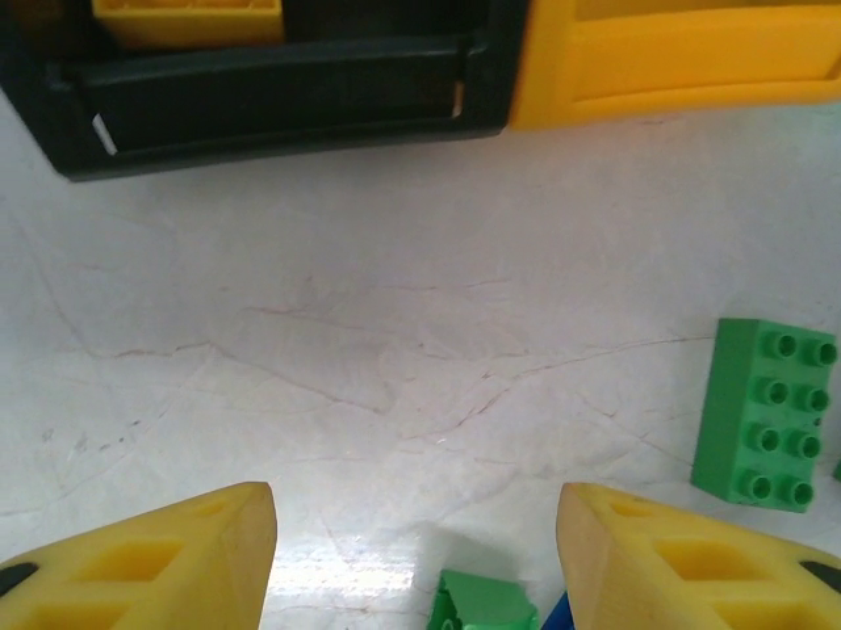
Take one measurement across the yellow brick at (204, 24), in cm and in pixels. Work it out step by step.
Physical size ≈ 4.7 cm
Endpoints: (101, 24), (283, 24)
Size in pixels = 283 − 101 = 182 px
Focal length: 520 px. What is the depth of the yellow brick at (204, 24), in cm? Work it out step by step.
Depth = focal length × physical size / size in pixels = 520 × 4.7 / 182 = 13.4 cm
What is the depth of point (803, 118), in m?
0.20
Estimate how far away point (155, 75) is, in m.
0.12
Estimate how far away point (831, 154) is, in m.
0.20
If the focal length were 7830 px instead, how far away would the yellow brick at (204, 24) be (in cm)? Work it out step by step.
Depth = focal length × physical size / size in pixels = 7830 × 4.7 / 182 = 202.2 cm
